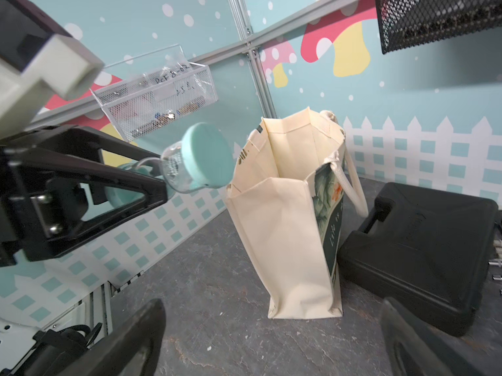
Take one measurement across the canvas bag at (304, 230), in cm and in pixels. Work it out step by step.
True size ≈ 37.3 cm
Edges: (270, 119), (331, 316)
Size in the image = sqrt((331 - 270)^2 + (316 - 119)^2) = 206 px
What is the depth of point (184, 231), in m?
0.768
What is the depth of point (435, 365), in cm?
6.4
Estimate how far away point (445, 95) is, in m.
0.453
